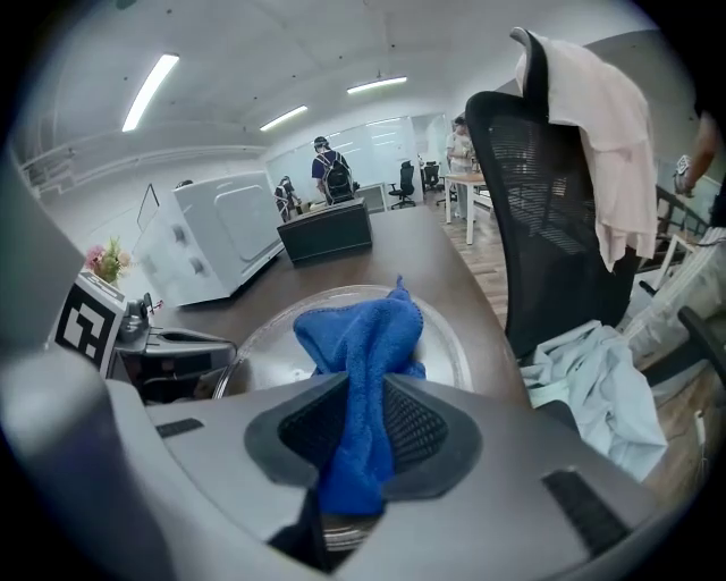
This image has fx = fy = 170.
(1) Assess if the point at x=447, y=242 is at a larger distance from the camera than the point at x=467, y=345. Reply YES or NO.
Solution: YES.
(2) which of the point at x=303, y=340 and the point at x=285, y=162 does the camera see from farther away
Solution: The point at x=285, y=162.
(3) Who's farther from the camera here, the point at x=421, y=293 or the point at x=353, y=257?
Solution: The point at x=353, y=257.
